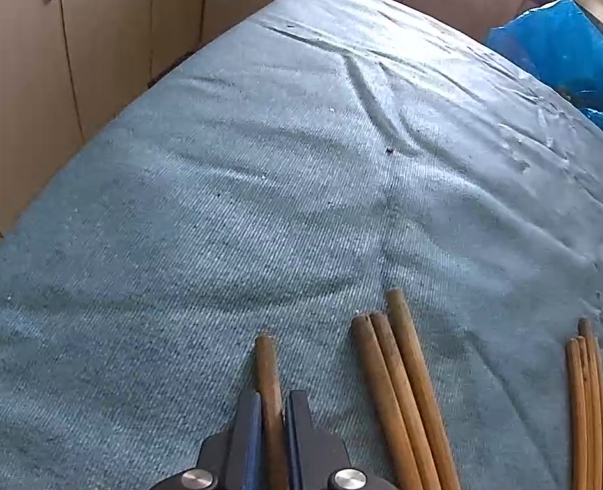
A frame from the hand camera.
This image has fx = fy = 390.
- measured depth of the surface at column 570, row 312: 19 cm
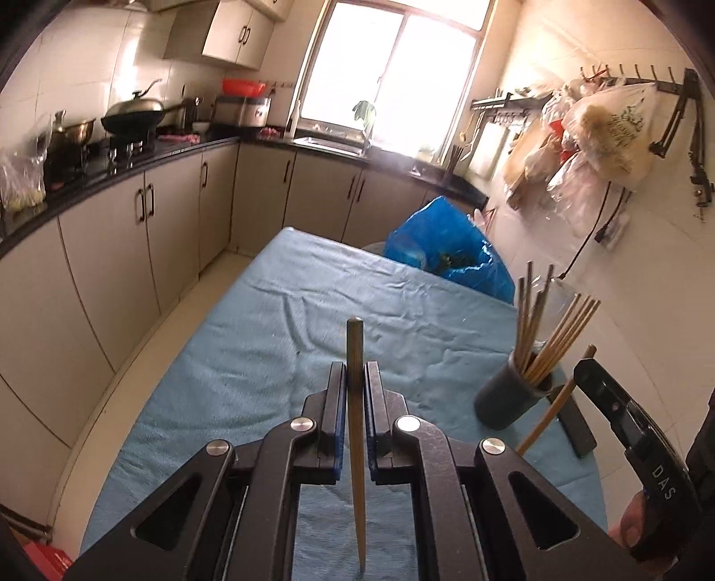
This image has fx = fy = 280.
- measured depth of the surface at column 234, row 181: 143 cm
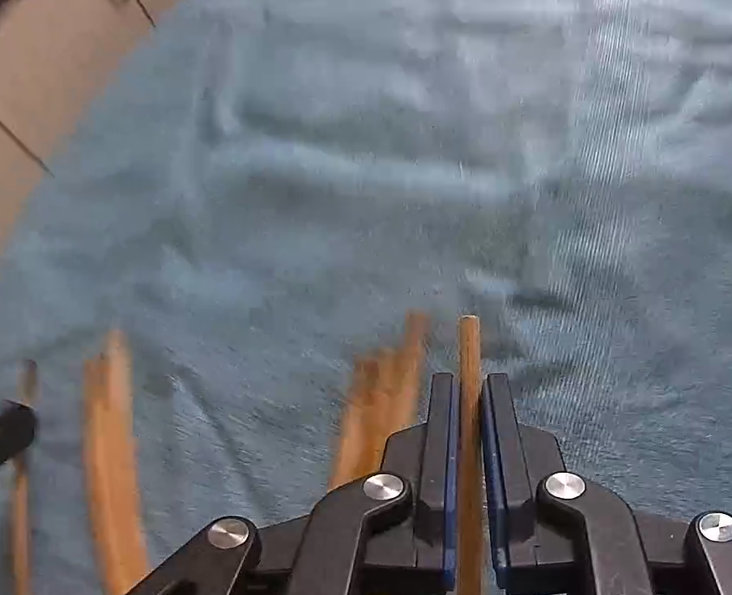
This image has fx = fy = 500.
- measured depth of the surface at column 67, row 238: 24 cm
